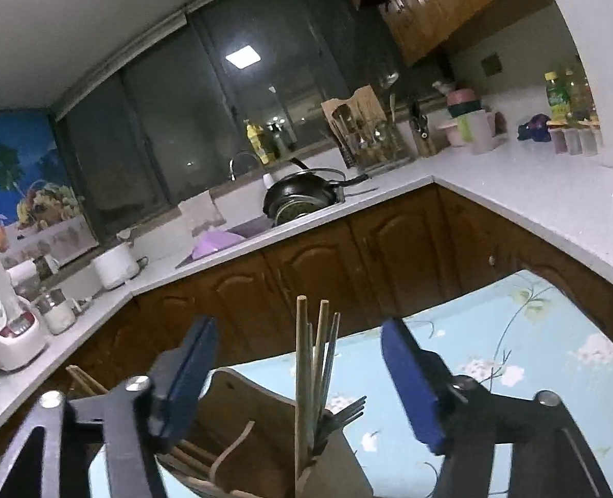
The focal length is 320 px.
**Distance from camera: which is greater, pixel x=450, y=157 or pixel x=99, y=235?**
pixel x=99, y=235

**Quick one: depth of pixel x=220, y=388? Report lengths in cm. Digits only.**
21.0

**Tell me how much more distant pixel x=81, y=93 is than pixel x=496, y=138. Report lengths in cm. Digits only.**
45.1

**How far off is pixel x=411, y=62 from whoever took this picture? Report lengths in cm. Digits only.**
131.7

